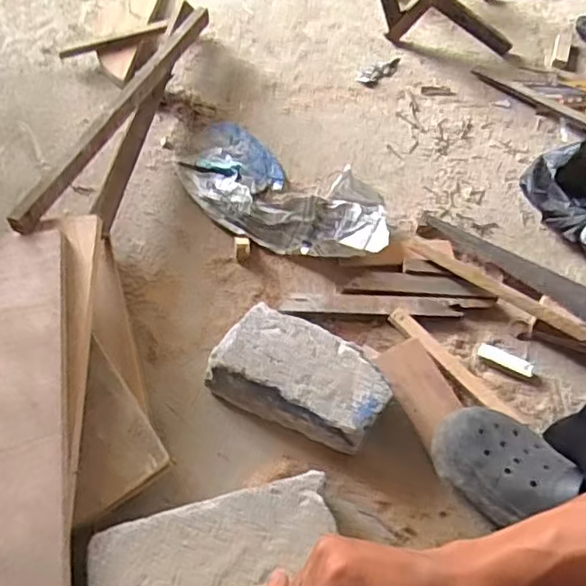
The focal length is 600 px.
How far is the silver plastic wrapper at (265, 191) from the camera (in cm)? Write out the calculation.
Edge pixels: (177, 158), (388, 240)
Actual size ~ 35.5 cm
Size in the image = sqrt((388 - 177)**2 + (240 - 158)**2) = 226 px
Distance from the camera = focal length * actual size / size in the image = 600 * 35.5 / 226 = 94.2 cm
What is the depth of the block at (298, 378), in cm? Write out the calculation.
Edge pixels: (218, 341), (382, 412)
Actual size ~ 22.2 cm
Size in the image = sqrt((382 - 218)**2 + (412 - 341)**2) = 179 px
Distance from the camera = focal length * actual size / size in the image = 600 * 22.2 / 179 = 74.4 cm
